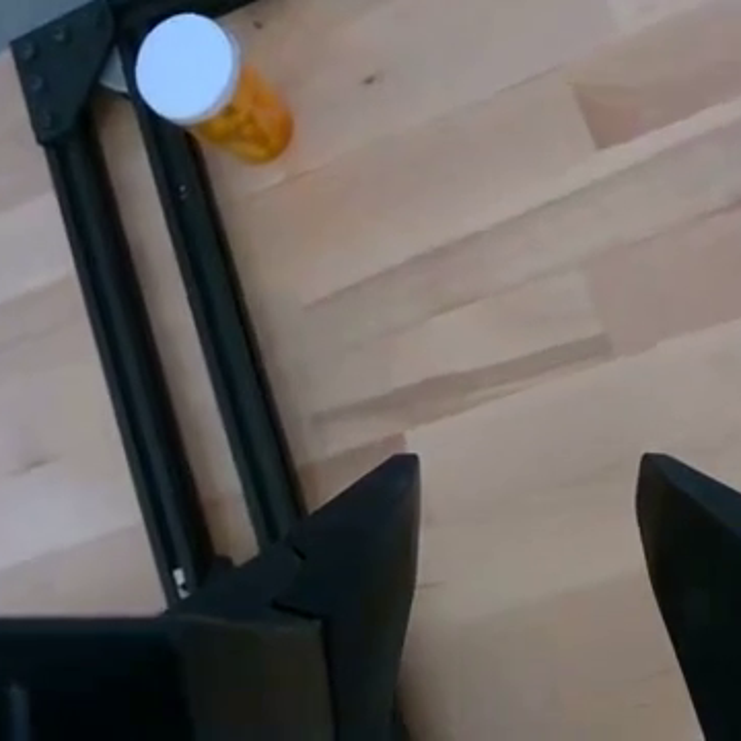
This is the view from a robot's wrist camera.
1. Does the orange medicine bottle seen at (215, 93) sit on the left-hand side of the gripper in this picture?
Yep
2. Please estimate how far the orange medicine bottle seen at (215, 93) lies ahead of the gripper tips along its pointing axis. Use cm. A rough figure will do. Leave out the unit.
21
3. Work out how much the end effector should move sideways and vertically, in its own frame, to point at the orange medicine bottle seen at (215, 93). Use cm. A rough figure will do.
left by 12, up by 7
